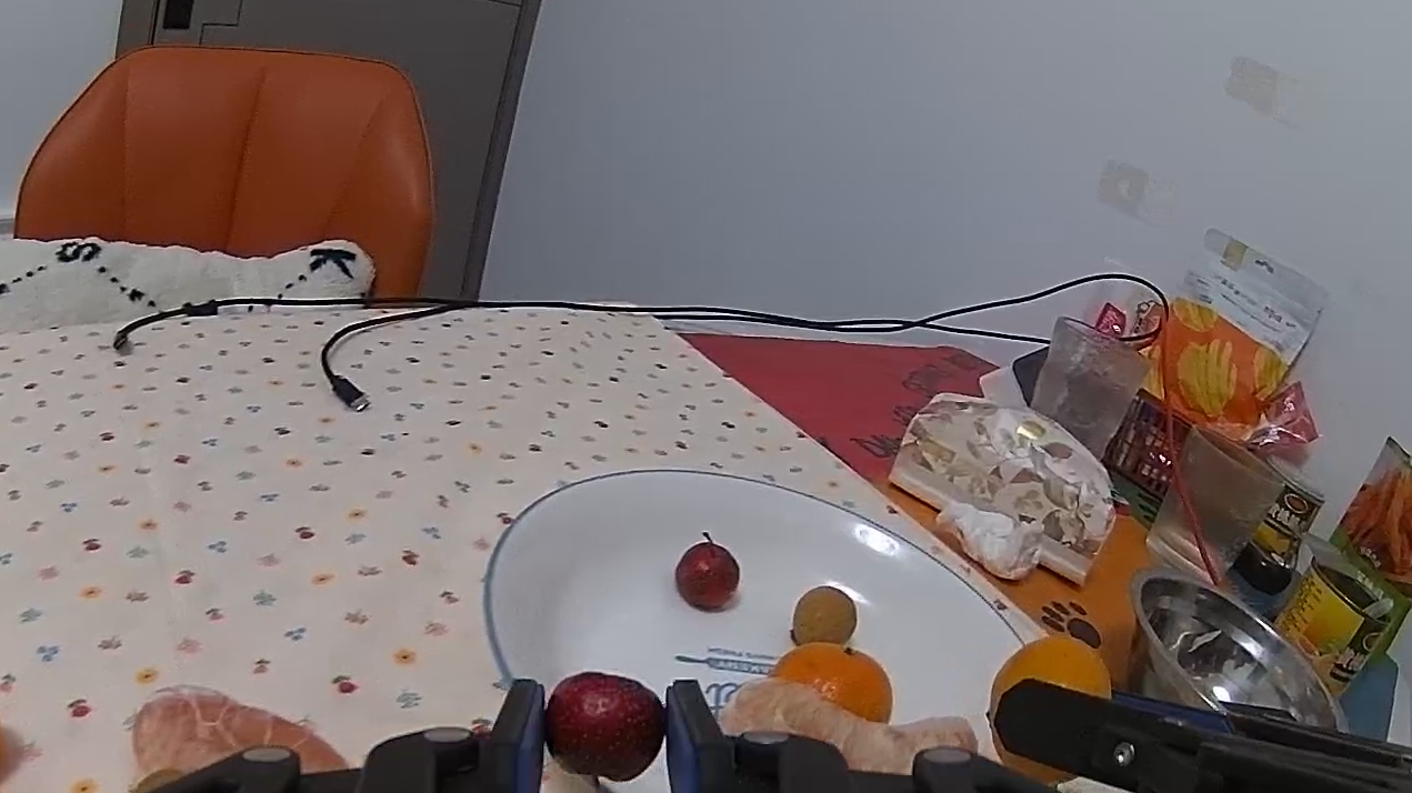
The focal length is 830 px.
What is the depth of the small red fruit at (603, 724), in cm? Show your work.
True size: about 1.9 cm
Edge pixels: (594, 778), (613, 675)
Size in pixels = sqrt((613 - 594)^2 + (778 - 675)^2) = 105 px
Distance = focal length * true size / size in pixels = 830 * 1.9 / 105 = 15.0 cm
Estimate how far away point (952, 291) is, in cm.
93.9
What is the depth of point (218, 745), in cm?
20.0
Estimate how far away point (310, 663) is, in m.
0.258
